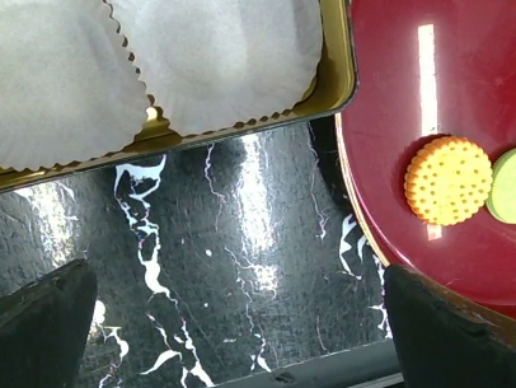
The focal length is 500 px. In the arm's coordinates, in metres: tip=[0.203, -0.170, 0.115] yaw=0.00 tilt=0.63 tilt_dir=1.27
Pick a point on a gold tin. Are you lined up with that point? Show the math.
Gold tin: at (338, 26)
Where the gripper would land if lowered straight down: (198, 190)
Gap right in the image ≈ 0.053 m
Gap up in the image ≈ 0.077 m
Image right, in the arm's axes = (cos(yaw), sin(yaw)) = (cos(0.00), sin(0.00)) = (1.000, 0.000)
Image up, in the arm's axes = (-sin(yaw), cos(yaw)) = (0.000, 1.000)
Move = gap right * image right + gap up * image up = 0.053 * (1.000, 0.000) + 0.077 * (0.000, 1.000) = (0.053, 0.077) m
New position = tip + move = (0.203, -0.170) + (0.053, 0.077) = (0.256, -0.093) m
Distance to move = sqrt(0.053^2 + 0.077^2) = 0.093 m
Lined up (within 0.02 m)? 0.093 >= 0.02, so no
